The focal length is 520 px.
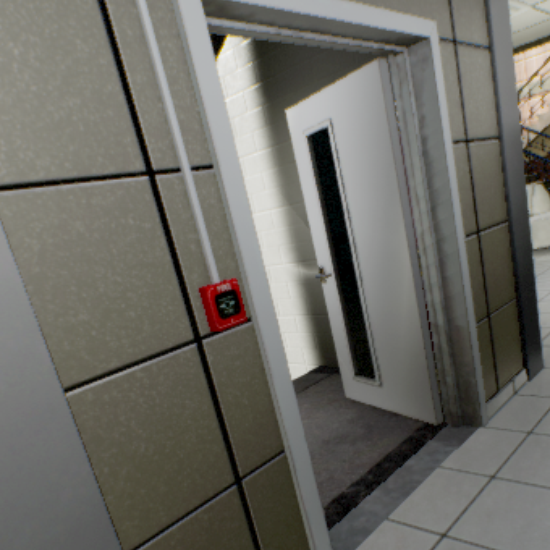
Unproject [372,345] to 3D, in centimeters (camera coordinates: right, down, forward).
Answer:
(66, 48, 339)

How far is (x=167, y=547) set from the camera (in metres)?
1.49

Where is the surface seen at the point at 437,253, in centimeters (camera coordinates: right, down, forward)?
(91, -11, 285)

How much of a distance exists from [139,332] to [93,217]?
0.33 meters

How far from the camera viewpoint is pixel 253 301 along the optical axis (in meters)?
1.77

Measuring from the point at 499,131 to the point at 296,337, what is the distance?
2.63m

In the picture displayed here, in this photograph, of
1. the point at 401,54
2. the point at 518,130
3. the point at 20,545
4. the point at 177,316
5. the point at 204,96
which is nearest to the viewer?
the point at 20,545

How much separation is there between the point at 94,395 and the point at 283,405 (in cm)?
67

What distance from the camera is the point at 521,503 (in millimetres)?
2062

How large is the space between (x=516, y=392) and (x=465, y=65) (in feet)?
6.58

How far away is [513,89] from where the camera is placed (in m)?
3.33

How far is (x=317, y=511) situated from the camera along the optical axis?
1886mm

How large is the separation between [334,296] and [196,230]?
7.02 feet

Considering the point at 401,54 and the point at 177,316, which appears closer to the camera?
the point at 177,316

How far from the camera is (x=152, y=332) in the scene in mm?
1544

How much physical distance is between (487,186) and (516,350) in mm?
1097

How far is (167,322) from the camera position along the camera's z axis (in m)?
1.58

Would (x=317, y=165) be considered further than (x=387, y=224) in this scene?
Yes

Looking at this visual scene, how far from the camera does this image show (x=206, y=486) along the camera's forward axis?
160cm

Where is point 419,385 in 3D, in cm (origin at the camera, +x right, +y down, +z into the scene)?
(90, 69, 307)

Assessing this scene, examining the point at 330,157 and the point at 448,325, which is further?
the point at 330,157

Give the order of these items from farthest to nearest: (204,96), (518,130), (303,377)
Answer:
(303,377), (518,130), (204,96)

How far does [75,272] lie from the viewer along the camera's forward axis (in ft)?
4.66
